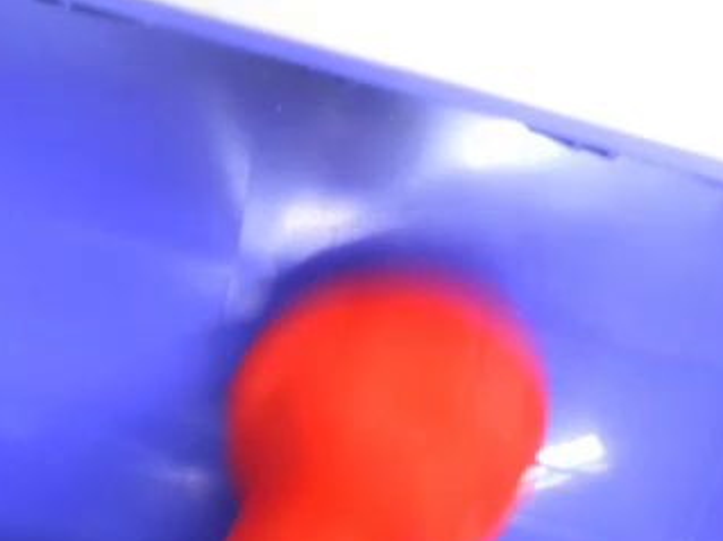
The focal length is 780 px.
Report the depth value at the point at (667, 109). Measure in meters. Approximately 0.174 meters.
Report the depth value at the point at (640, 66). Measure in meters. Approximately 0.173 meters.
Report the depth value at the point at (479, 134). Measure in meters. Approximately 0.171 meters.
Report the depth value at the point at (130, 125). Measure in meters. Approximately 0.167 meters.
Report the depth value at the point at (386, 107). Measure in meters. Approximately 0.169 meters.
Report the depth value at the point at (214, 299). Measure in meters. Approximately 0.168 meters.
